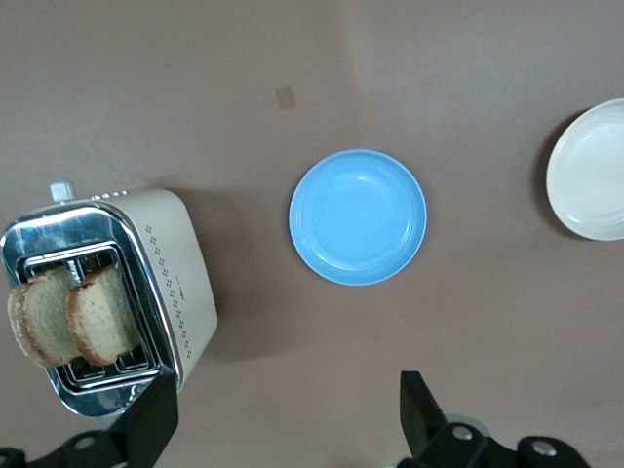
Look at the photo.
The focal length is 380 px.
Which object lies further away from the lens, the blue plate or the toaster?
The blue plate
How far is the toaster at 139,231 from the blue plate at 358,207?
29.7 cm
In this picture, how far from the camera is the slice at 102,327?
39.9 cm
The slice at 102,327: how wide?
6.9 cm
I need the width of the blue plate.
19.7 cm
